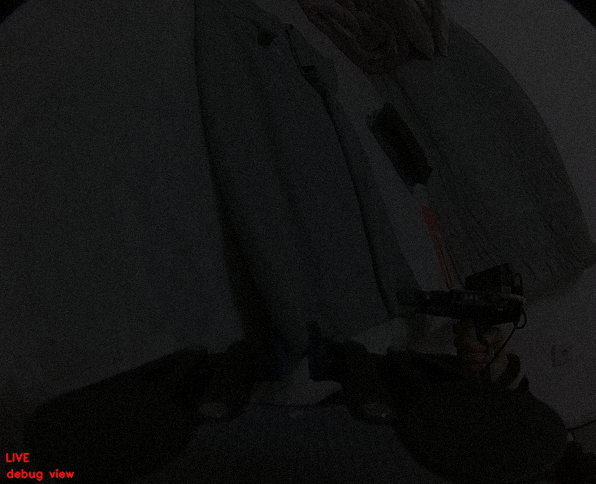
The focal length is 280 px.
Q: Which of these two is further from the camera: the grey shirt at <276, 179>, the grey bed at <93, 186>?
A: grey shirt
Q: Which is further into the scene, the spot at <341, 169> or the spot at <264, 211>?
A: spot at <341, 169>
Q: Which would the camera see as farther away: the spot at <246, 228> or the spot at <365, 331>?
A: spot at <365, 331>
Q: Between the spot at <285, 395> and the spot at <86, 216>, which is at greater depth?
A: spot at <285, 395>
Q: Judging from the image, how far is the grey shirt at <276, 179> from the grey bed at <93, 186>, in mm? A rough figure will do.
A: 135
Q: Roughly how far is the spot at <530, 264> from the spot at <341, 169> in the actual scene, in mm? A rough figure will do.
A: 822
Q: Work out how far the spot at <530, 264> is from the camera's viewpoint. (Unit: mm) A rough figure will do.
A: 683
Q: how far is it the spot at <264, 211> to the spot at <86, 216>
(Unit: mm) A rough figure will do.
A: 108
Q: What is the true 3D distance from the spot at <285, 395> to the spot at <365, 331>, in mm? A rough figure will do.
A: 121
